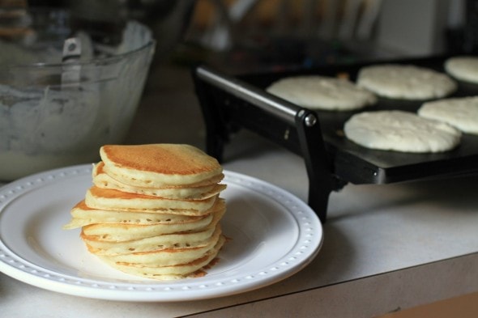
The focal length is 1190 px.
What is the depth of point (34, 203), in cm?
99.4
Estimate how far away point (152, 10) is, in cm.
136.5
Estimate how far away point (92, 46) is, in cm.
126.8
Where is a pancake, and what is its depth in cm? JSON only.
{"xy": [152, 210], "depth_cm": 87.2}
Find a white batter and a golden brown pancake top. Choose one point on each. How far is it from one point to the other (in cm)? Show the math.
White batter: at (401, 132), depth ≈ 109.0 cm
Golden brown pancake top: at (160, 159), depth ≈ 90.3 cm
Gap in the image plane ≈ 20.9 cm
Depth gap = 109.0 − 90.3 = 18.7 cm
Total distance = √(gap in the image plane² + depth gap²) = √(20.9² + 18.7²) = 28.0 cm
